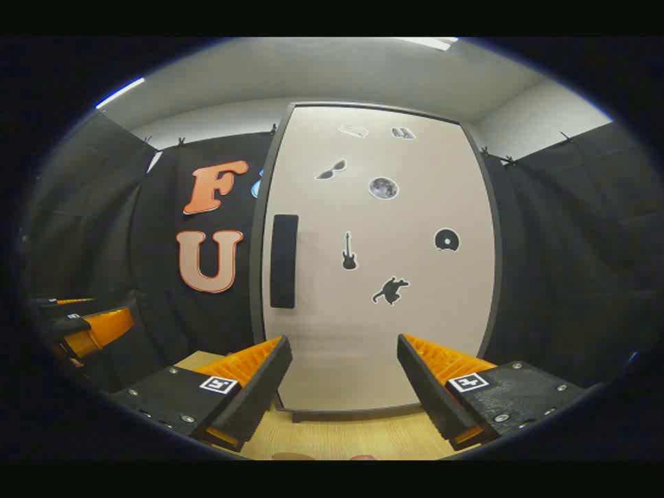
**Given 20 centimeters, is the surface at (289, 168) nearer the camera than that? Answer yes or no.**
No

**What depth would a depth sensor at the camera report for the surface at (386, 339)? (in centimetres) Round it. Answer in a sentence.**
From the lens, the surface at (386, 339) is about 30 centimeters away.

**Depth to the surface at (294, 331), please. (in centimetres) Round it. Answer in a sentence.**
The surface at (294, 331) has a depth from the camera of 30 centimeters.

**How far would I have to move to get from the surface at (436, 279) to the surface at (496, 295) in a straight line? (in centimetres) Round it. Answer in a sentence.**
The surface at (436, 279) and the surface at (496, 295) sit about 15 centimeters from each other.

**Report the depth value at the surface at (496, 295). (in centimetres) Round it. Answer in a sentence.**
The estimated depth of the surface at (496, 295) from the camera is 31 centimeters.

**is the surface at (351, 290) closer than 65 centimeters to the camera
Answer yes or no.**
Yes

